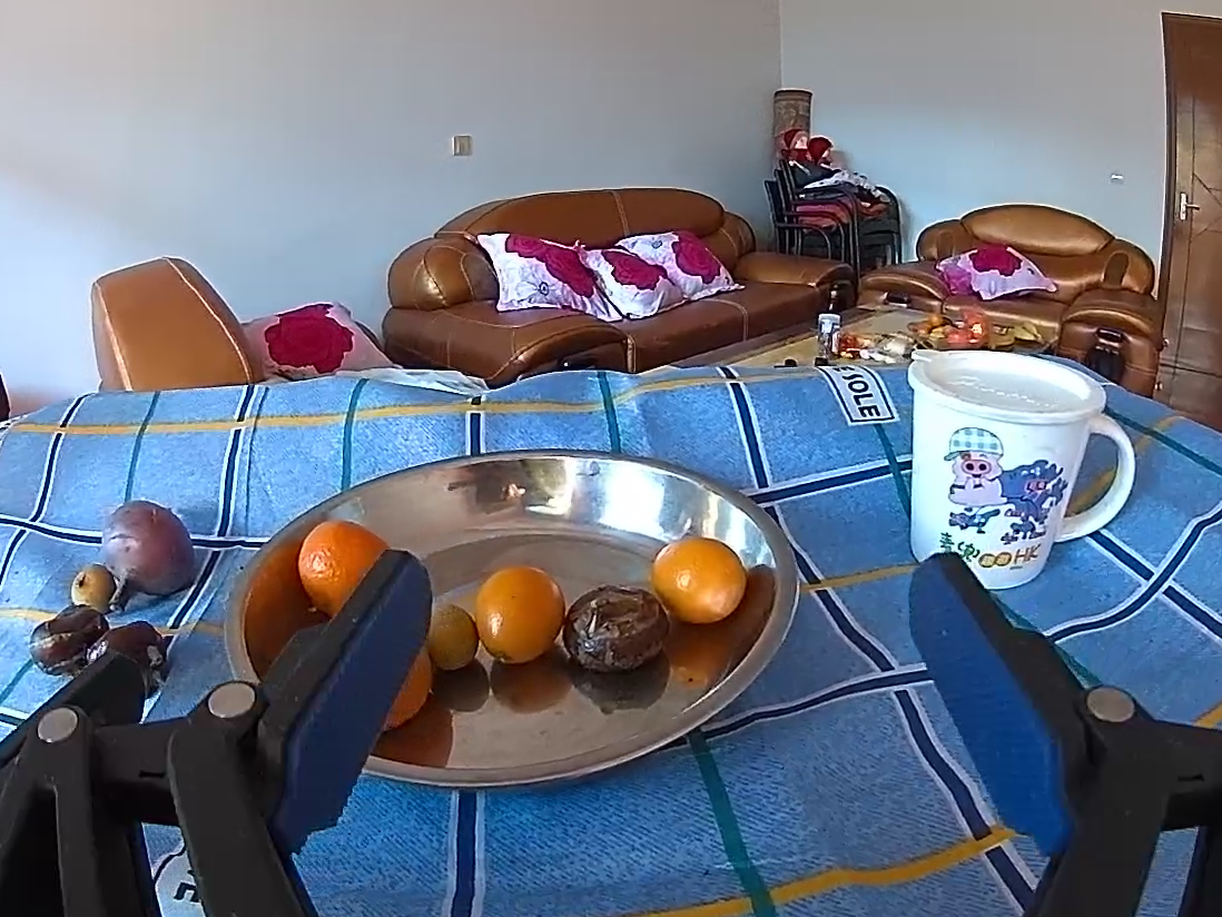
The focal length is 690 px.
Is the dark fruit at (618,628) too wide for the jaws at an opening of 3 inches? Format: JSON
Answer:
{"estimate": false}
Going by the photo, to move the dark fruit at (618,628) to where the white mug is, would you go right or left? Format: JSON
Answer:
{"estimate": "right"}
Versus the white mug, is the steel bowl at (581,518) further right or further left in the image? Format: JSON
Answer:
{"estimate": "left"}
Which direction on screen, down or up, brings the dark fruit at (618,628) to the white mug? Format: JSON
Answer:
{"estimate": "up"}
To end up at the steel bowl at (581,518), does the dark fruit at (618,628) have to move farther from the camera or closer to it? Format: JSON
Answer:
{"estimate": "farther"}
